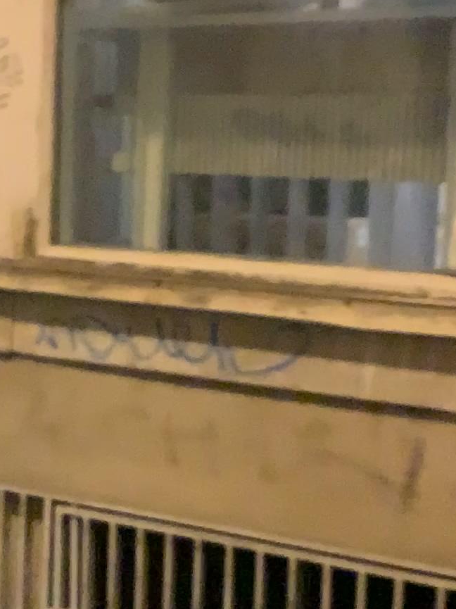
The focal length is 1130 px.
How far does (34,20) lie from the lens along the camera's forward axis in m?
1.82

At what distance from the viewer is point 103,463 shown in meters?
1.85

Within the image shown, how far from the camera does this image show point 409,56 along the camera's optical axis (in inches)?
65.2

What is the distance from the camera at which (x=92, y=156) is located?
2213 mm

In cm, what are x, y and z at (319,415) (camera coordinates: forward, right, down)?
(169, 13, 16)

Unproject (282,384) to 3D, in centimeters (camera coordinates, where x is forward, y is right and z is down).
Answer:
(171, 8, 12)

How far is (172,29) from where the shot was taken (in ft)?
6.50

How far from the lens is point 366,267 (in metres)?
1.66

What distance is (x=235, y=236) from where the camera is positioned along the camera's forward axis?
190cm

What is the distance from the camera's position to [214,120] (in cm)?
193

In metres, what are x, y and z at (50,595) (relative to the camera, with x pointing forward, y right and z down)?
(1.91, -0.30, 0.49)

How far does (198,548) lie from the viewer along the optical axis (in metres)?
2.05
